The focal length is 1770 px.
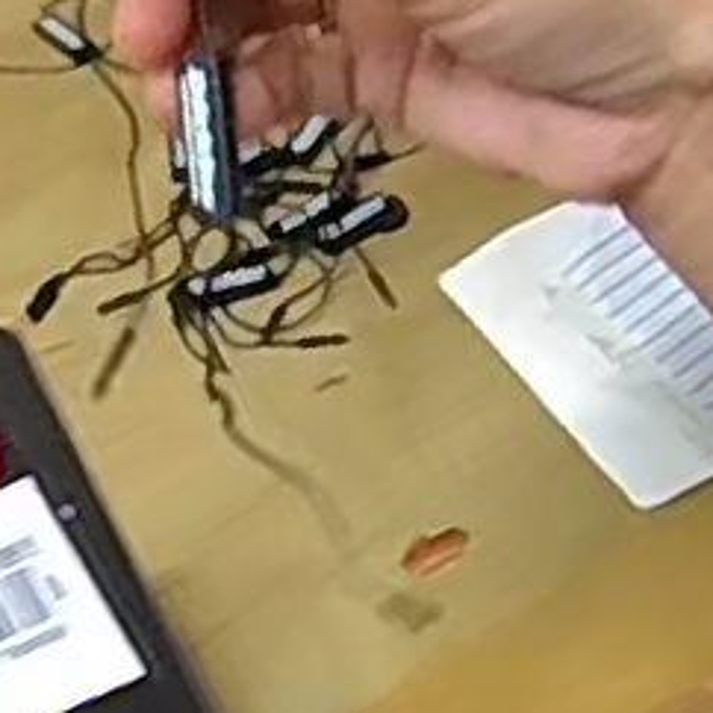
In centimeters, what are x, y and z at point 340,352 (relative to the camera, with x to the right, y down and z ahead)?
(-0.5, -0.1, 48.6)

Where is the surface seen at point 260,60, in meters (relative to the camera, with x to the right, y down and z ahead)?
(-0.017, -0.052, 0.306)

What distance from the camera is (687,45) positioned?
27.7 cm

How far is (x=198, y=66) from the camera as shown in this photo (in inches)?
11.35

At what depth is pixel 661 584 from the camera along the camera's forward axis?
1.391 ft

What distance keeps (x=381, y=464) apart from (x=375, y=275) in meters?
0.07

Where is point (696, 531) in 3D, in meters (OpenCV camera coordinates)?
(0.080, 0.041, 0.433)

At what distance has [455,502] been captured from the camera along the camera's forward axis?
45.0 cm

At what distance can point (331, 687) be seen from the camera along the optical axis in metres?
0.40

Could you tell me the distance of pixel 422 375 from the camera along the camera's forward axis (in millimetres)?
483

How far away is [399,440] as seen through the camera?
0.47 m

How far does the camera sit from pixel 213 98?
0.29 meters

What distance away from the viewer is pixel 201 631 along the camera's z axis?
1.341 ft
